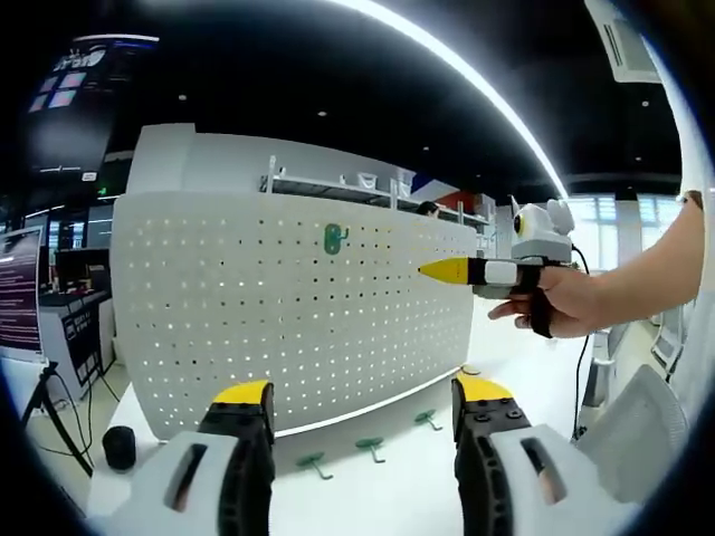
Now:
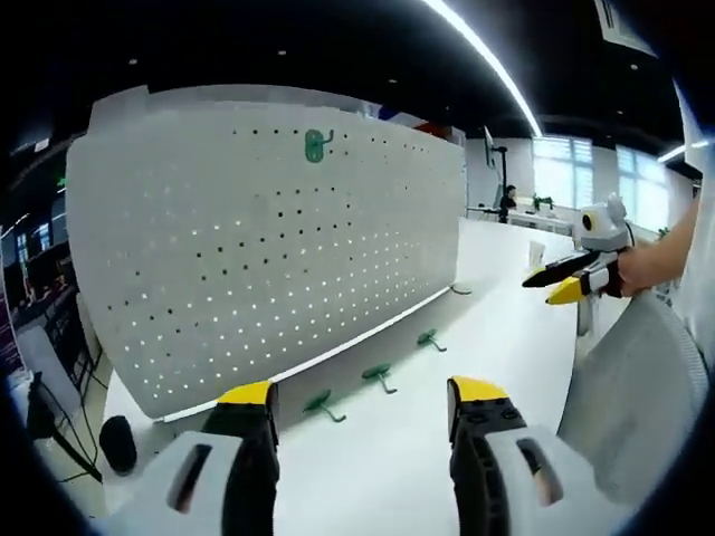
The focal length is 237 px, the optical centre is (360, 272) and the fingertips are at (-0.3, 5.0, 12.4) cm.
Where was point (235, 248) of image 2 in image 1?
[255, 304]
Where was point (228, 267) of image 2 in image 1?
[247, 319]
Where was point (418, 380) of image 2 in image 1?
[409, 453]
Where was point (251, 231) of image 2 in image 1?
[271, 293]
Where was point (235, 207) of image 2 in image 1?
[259, 270]
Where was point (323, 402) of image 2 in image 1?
[315, 461]
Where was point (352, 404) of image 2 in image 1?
[341, 468]
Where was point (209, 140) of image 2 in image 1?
[241, 220]
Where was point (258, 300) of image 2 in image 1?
[270, 352]
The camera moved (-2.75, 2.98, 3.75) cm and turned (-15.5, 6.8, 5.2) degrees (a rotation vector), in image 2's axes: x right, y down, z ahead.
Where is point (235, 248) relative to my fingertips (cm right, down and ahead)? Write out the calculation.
Same point in image 1: (255, 304)
Lens distortion: too large to triangulate
Depth ≈ 23.6 cm
Right of the camera ≈ -14.0 cm
Down from the camera ≈ -2.7 cm
From the fingertips = (right, down, depth) - fingertips = (-14.0, -2.7, 23.6) - (-0.3, 5.0, 12.4) = (-13.7, -7.7, 11.2) cm
Would closing now pinch that exact spot? no
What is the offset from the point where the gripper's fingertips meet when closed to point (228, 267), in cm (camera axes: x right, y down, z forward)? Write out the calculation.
Same point in image 1: (247, 319)
Lens distortion: too large to triangulate
Depth ≈ 23.6 cm
Right of the camera ≈ -14.9 cm
Down from the camera ≈ -0.6 cm
From the fingertips = (right, down, depth) - fingertips = (-14.9, -0.6, 23.6) - (-0.3, 5.0, 12.4) = (-14.6, -5.6, 11.2) cm
Would closing now pinch that exact spot? no
